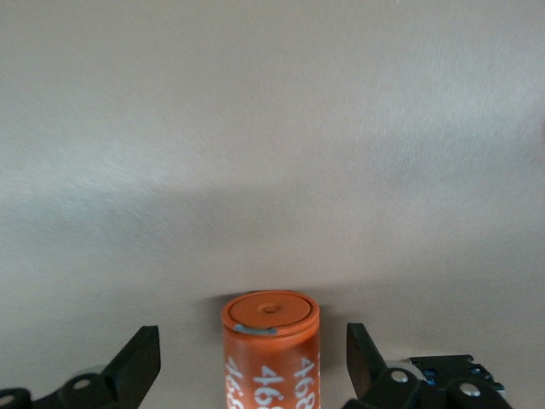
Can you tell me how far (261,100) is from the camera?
15.7 cm

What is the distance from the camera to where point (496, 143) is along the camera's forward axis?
15.5 cm

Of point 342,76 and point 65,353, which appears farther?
point 65,353

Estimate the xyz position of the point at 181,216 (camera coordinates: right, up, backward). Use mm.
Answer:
(-47, -4, -165)

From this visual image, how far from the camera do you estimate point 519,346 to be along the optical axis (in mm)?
167

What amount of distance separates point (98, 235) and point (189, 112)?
0.078 meters

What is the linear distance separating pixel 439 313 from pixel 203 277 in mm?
121

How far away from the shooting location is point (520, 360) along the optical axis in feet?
0.549

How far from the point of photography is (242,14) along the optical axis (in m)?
0.153

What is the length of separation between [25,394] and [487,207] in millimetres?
196

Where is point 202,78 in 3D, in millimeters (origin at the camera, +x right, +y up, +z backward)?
(-35, 62, -157)

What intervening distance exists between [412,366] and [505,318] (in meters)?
0.054

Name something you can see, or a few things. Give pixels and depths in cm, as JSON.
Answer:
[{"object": "cylinder", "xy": [271, 349], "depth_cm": 12.8}]

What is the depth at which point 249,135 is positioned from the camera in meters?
0.159

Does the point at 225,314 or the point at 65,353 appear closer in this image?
the point at 225,314

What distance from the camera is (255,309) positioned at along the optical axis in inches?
5.85

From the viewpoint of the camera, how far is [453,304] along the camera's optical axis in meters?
0.165

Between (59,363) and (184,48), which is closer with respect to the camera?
(184,48)
